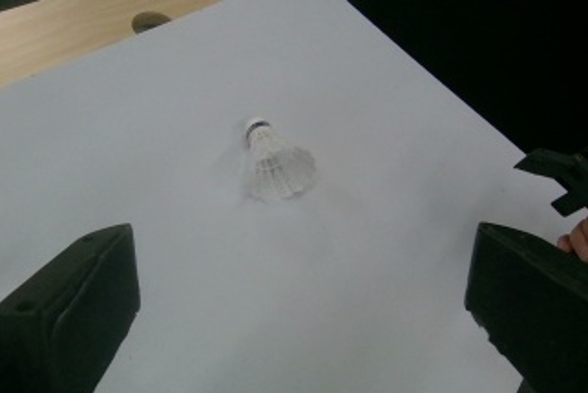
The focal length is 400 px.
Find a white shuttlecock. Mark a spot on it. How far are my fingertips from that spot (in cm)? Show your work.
Where the fingertips would meet: at (297, 245), depth ≈ 11.4 cm
White shuttlecock: at (283, 170), depth ≈ 38.0 cm
Forward = object depth - fingertip depth = 38.0 - 11.4 = 26.6 cm
Right of the fingertips ≈ 1.0 cm
Down from the fingertips ≈ -5.4 cm
Straight-line distance = √(forward² + right² + down²) = √(26.6² + 1.0² + (-5.4)²) = 27.2 cm
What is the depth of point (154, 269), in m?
0.31
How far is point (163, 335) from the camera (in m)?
0.29
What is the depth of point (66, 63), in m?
0.36
